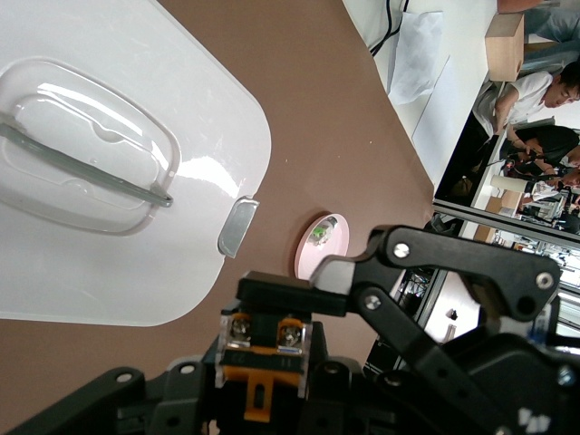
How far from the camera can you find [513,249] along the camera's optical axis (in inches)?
4.36

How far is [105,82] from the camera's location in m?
0.230

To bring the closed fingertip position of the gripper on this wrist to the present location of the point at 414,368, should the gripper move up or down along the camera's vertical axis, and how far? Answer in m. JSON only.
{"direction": "up", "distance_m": 0.019}

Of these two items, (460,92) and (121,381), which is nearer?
(121,381)

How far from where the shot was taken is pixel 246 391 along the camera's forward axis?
0.109m

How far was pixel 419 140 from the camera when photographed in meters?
1.042

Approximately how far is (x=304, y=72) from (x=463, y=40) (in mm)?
778

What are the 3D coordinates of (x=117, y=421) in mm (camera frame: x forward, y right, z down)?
(103, -52, 59)

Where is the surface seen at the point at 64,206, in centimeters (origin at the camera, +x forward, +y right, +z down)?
(23.2, -15.2, -1.0)

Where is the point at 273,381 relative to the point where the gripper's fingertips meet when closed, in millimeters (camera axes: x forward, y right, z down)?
(-56, 4, -13)

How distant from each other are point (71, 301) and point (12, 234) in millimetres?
65

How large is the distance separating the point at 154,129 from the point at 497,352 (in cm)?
25.5

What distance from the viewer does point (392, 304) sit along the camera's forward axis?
0.109 meters

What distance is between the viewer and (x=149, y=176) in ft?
0.892

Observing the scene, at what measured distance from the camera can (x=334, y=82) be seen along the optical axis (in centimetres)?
65.1

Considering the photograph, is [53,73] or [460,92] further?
[460,92]

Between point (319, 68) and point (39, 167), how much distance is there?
1.639 ft

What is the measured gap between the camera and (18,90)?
19.8 cm

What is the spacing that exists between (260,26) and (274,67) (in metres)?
0.060

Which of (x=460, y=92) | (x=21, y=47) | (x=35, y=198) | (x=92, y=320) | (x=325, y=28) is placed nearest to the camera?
(x=21, y=47)

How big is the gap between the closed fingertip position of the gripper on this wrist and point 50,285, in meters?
0.175

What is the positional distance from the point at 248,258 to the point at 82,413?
519 millimetres

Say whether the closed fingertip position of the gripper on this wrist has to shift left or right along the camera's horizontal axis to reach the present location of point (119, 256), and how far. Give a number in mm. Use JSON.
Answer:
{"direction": "left", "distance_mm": 124}

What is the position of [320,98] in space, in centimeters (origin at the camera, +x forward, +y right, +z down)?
(63.3, 5.0, -22.2)

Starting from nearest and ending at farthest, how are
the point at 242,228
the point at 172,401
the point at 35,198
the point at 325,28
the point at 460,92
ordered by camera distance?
the point at 172,401 → the point at 35,198 → the point at 242,228 → the point at 325,28 → the point at 460,92

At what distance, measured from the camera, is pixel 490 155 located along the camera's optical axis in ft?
6.446
